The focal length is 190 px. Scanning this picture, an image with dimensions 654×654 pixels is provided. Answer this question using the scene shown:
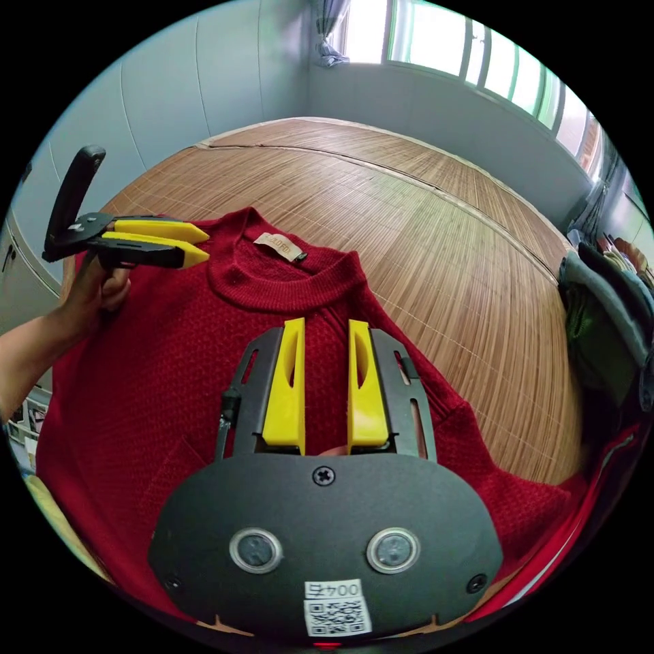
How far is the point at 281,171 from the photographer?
31.6cm

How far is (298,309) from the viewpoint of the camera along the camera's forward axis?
170mm

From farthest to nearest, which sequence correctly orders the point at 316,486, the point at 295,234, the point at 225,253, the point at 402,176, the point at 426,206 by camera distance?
the point at 402,176
the point at 426,206
the point at 295,234
the point at 225,253
the point at 316,486

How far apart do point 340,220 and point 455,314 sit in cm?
19.8

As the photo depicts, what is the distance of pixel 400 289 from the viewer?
0.203 metres

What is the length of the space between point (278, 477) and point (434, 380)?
0.147 m

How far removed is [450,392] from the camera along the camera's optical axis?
5.65 inches

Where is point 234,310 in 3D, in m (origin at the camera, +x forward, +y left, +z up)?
(0.171, 0.094, 0.021)

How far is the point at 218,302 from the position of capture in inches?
6.87

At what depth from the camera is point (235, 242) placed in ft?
0.657

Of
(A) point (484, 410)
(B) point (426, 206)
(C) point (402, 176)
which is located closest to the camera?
(A) point (484, 410)

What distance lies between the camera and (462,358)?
17.3cm

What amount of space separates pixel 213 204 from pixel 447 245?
406mm

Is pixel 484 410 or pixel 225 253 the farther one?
pixel 225 253

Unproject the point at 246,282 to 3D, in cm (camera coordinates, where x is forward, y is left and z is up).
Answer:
(18.1, 8.5, 5.1)

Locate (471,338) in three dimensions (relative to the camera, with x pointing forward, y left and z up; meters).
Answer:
(0.183, -0.162, -0.007)

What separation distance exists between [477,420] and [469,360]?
6.4 centimetres

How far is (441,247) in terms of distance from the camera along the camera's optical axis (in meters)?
0.237

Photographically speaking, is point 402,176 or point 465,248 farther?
point 402,176

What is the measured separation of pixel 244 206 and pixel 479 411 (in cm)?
43.0

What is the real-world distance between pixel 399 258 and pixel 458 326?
109mm

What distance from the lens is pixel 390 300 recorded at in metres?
0.197

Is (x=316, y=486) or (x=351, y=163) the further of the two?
(x=351, y=163)
